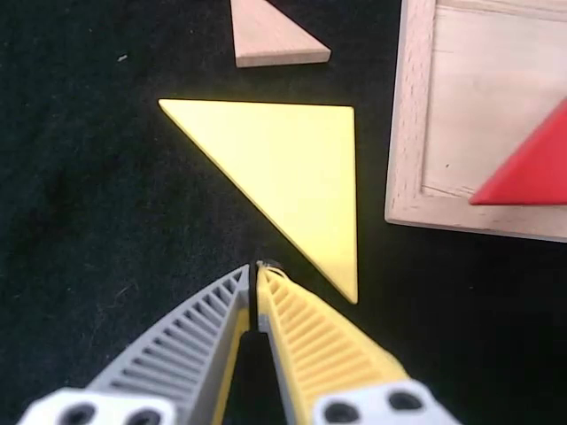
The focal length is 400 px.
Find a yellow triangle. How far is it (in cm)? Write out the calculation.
Location: (283, 168)
Edges: (254, 204), (353, 108)
Size in the image = √((353 − 254)² + (204 − 108)²) = 138 px
Real size ≈ 4.9 cm
Distance from the camera = focal length × real size ÷ size in the image = 400 × 4.9 ÷ 138 = 14.2 cm
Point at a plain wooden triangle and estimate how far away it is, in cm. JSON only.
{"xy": [270, 40], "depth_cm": 14.7}
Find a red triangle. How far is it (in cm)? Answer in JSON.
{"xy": [532, 168], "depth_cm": 13.5}
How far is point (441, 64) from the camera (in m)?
0.147
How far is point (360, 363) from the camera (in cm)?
8.2
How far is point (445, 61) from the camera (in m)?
0.147
